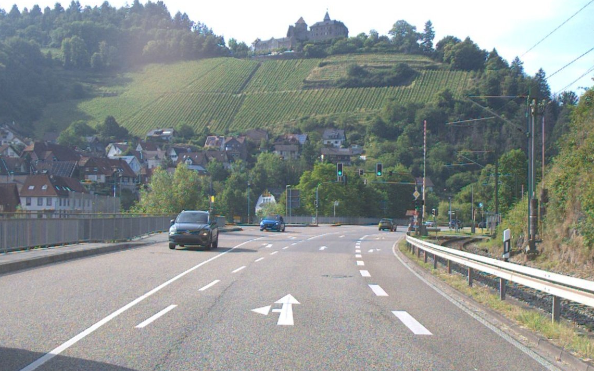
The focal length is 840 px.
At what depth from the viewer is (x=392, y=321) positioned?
12922 millimetres

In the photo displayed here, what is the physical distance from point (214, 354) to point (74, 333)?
8.03 ft

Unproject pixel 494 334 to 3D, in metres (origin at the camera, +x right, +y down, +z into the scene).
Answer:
(2.75, 1.98, 11.61)

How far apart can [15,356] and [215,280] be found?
11.5 meters

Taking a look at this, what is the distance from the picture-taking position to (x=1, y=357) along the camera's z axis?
9.02 meters

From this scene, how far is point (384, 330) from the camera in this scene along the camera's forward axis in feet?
38.8

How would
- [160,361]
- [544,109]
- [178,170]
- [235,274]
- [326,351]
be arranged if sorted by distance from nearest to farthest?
[160,361]
[326,351]
[235,274]
[544,109]
[178,170]

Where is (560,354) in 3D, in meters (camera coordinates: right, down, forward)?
(3.10, 1.89, 9.80)

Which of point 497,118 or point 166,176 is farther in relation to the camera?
point 166,176

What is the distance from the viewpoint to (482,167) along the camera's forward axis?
70.0 m

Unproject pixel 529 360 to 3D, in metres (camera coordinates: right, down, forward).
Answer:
(2.66, 1.90, 9.52)

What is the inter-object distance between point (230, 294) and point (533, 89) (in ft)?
87.9

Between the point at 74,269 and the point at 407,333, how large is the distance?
14.1m

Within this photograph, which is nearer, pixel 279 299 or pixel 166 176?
pixel 279 299

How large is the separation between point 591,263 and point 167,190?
4104 centimetres

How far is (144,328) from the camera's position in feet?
37.8

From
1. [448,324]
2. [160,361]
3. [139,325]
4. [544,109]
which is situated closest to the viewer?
[160,361]

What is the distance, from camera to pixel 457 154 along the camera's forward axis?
70571mm

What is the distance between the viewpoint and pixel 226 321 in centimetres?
1252

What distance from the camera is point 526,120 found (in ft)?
131

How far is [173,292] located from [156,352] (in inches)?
304

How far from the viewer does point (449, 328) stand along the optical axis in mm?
12273

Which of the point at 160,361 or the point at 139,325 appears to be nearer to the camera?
the point at 160,361
